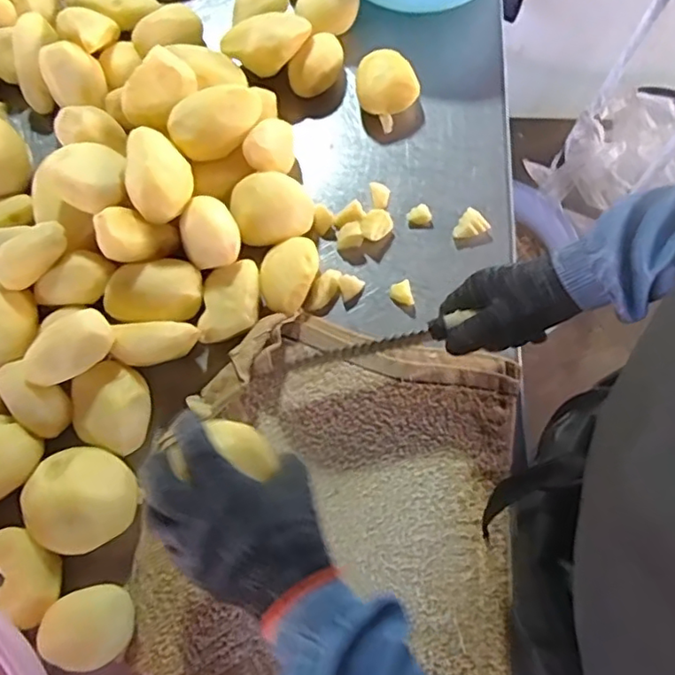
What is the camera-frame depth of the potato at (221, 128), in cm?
58.6
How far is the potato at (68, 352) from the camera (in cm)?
52.1
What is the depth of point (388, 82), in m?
0.630
